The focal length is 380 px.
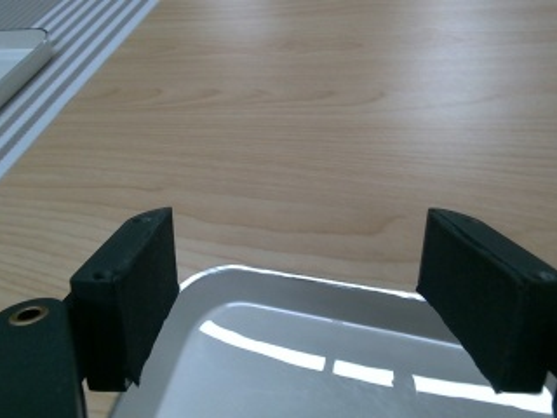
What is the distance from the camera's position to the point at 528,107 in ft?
0.713

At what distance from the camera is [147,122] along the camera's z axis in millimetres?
270

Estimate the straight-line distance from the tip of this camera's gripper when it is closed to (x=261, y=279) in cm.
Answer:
4.8

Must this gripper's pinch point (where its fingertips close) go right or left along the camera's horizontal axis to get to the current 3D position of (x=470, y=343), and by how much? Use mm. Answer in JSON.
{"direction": "right", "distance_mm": 34}

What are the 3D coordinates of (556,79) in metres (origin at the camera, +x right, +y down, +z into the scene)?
(0.164, -0.077, 0.227)

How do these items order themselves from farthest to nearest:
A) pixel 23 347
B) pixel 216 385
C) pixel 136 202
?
1. pixel 136 202
2. pixel 216 385
3. pixel 23 347

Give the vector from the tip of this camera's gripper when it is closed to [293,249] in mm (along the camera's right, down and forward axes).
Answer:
(2, 14, 73)

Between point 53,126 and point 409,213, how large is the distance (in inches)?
10.63

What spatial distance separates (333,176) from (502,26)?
6.96 inches

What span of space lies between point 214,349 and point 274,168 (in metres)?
0.108

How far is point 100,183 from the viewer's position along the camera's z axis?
239 millimetres

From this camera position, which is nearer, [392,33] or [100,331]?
[100,331]

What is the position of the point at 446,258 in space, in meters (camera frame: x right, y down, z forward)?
(0.038, 0.011, 0.087)

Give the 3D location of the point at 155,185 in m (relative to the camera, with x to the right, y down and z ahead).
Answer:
(-0.075, -0.014, 0.230)

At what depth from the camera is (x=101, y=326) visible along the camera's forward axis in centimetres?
6.6

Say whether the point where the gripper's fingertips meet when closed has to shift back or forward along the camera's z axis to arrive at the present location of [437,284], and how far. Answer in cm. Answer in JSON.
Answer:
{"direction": "back", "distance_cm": 2.2}

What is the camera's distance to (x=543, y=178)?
187 millimetres

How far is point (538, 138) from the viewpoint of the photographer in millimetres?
202

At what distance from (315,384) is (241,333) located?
0.036 m

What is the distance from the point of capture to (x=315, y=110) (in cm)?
24.6

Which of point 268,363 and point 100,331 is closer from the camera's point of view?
point 100,331

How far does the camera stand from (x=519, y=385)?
70 mm

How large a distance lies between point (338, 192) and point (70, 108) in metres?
0.234

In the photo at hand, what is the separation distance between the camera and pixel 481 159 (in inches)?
7.88

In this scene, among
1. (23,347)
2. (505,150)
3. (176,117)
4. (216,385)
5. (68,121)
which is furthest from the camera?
(68,121)

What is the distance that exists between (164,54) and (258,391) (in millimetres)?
289

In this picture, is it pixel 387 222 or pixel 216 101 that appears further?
pixel 216 101
